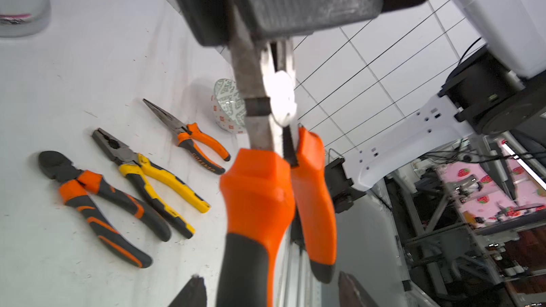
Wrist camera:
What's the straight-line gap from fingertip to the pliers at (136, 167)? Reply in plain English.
264 mm.
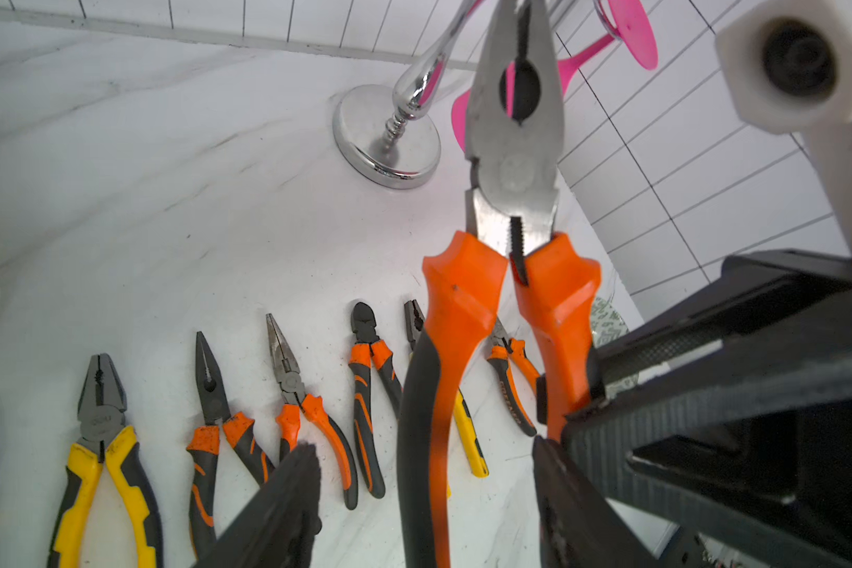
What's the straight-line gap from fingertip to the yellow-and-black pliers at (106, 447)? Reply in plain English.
257 mm.
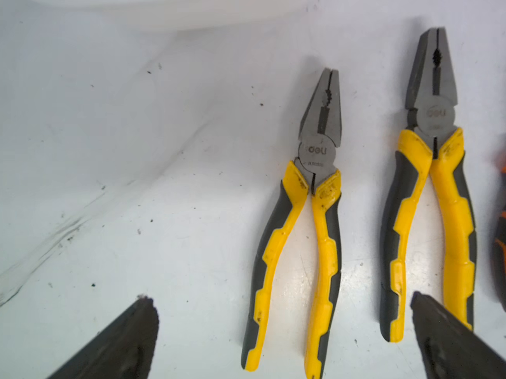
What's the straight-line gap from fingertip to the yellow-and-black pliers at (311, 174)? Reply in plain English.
73 mm.
